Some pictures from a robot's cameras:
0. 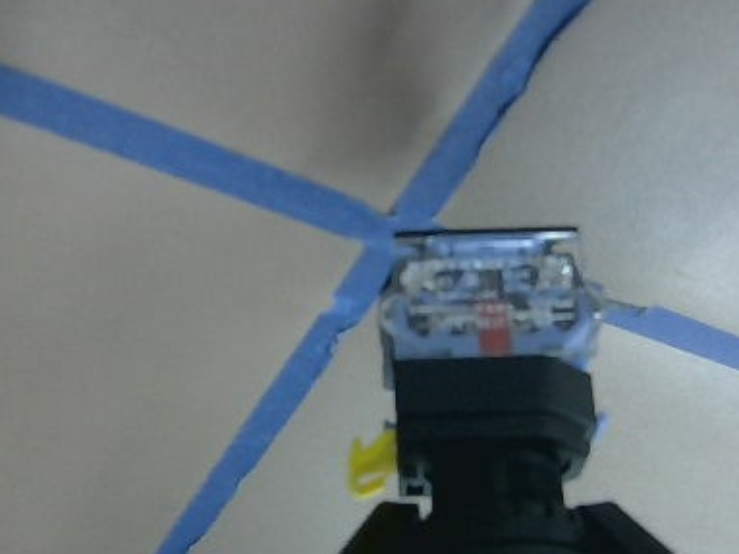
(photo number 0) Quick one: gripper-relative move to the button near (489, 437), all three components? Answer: Shift 2 mm to the left, 24 mm up and 18 mm back.
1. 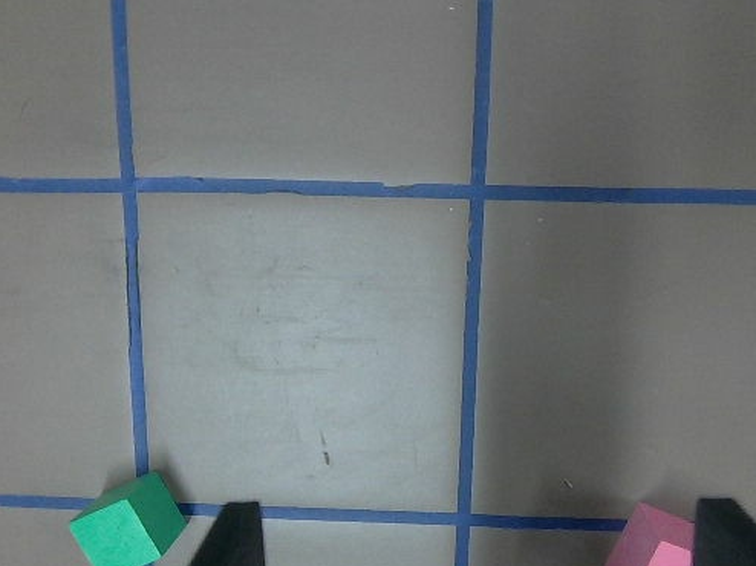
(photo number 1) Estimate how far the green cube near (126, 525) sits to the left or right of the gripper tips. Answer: 223 mm to the left, more or less.
